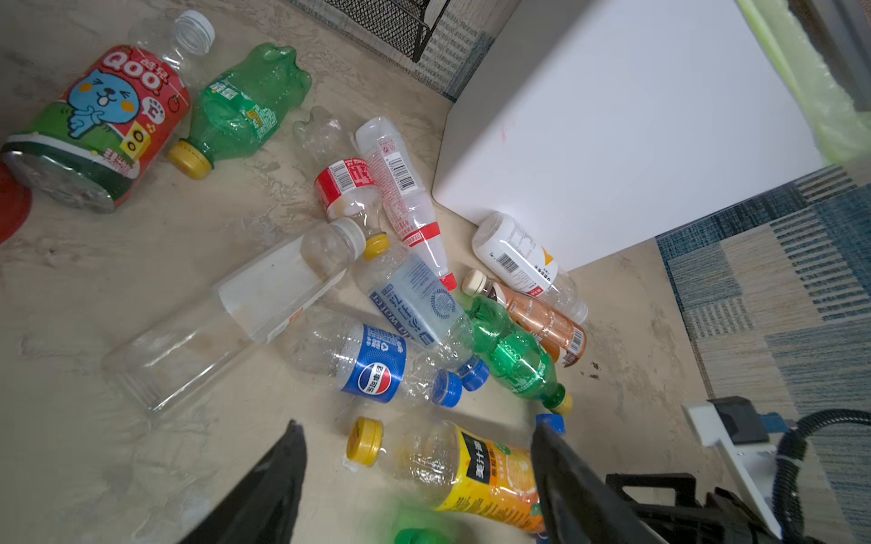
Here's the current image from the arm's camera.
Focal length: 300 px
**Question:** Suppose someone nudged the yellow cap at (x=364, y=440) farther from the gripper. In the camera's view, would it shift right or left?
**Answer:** left

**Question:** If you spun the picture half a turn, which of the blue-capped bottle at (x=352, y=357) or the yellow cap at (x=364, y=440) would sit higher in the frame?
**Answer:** the yellow cap

